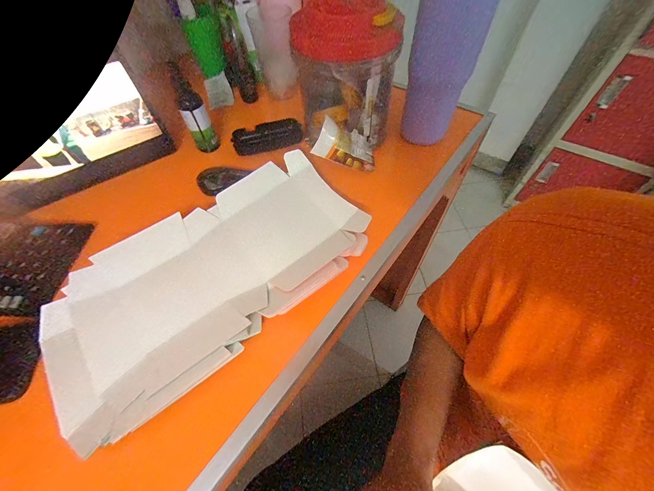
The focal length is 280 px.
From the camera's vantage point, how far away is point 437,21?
14.13 inches

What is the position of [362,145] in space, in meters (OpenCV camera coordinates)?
(0.052, -0.144, 0.396)

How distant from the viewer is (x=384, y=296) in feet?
3.854

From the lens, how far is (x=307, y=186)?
1.215 ft

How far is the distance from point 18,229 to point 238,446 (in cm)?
39.4

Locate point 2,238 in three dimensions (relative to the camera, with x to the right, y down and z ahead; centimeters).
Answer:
(-41.4, -0.8, 35.1)

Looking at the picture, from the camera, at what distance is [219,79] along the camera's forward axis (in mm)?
550

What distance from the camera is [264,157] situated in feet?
1.455

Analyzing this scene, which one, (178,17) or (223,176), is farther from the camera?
(178,17)

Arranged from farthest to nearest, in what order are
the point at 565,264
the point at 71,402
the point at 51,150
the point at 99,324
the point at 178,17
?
the point at 178,17
the point at 51,150
the point at 99,324
the point at 71,402
the point at 565,264

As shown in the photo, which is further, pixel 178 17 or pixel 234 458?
pixel 178 17

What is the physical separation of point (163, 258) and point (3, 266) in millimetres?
191

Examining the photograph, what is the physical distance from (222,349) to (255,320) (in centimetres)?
4.0

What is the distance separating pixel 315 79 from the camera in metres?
0.374

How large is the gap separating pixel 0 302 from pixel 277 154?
0.374 meters

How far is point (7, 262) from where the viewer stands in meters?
0.331

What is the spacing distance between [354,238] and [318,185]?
97 mm

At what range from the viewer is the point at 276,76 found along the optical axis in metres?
0.512

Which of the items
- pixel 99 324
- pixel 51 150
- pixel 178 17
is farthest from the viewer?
pixel 178 17

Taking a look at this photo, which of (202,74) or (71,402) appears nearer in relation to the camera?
(71,402)

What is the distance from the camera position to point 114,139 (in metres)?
0.407

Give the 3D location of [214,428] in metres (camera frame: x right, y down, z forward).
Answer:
(-0.129, 0.209, 0.315)

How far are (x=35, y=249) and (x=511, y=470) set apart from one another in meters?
0.605
